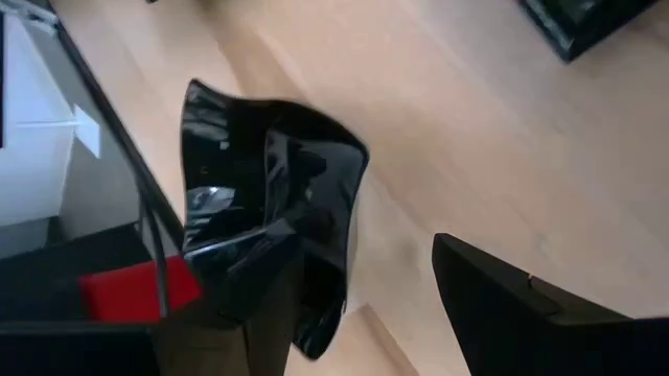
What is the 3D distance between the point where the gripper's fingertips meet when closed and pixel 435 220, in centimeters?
2.7

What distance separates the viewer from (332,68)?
0.133 m

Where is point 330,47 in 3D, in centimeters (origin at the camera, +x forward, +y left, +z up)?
(13.2, 0.4, 5.5)

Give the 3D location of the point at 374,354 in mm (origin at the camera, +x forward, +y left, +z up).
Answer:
(151, -15, -74)

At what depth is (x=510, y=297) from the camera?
0.066m

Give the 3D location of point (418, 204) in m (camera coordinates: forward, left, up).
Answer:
(0.124, -0.028, -0.006)

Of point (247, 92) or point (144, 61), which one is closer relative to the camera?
point (247, 92)

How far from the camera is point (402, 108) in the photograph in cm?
12.0

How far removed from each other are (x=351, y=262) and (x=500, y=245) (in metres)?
0.062

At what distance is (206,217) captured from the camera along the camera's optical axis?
0.149 meters

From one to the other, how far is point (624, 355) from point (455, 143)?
78 millimetres

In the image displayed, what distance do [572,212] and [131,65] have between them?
0.835 ft

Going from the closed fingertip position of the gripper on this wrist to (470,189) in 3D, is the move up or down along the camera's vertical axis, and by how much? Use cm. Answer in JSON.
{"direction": "up", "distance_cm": 1.8}

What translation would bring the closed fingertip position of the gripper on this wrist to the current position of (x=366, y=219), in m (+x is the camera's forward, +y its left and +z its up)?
(0.030, 0.000, 0.006)

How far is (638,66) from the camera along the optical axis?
3.26 inches

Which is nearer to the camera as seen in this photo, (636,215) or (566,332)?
(566,332)

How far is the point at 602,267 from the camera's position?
95 mm

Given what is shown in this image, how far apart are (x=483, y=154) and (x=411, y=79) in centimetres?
3.5

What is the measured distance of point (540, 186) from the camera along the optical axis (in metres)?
0.100

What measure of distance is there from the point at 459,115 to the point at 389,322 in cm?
8.8

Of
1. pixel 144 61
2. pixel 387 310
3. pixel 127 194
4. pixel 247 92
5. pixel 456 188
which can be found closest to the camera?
pixel 456 188

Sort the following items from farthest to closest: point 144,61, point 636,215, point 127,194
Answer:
point 127,194 > point 144,61 > point 636,215

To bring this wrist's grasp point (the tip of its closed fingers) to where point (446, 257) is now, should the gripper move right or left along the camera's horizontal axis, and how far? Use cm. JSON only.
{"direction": "right", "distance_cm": 1.9}

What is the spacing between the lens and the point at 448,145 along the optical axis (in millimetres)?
113

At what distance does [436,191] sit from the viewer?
0.391ft

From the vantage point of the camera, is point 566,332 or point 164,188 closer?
point 566,332

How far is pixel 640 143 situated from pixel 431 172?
5.6 cm
